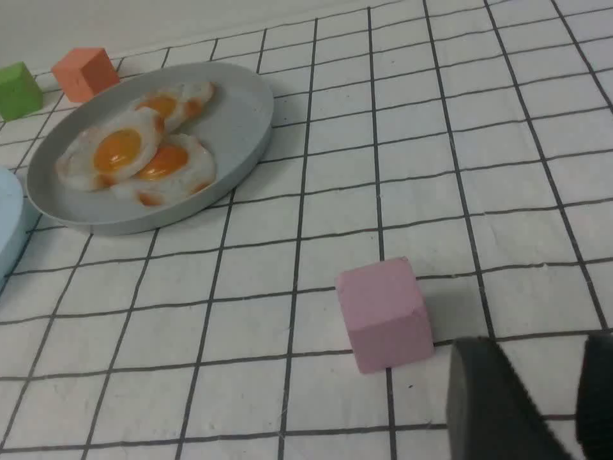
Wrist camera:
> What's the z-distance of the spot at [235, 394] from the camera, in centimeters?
Around 28 centimeters
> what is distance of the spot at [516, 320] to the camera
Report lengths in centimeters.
Around 27 centimeters
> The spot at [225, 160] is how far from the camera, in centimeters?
Around 41 centimeters
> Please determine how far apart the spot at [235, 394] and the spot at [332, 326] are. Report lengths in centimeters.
Around 6 centimeters
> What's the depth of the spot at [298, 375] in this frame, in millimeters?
Around 274 millimeters
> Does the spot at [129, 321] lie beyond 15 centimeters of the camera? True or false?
True
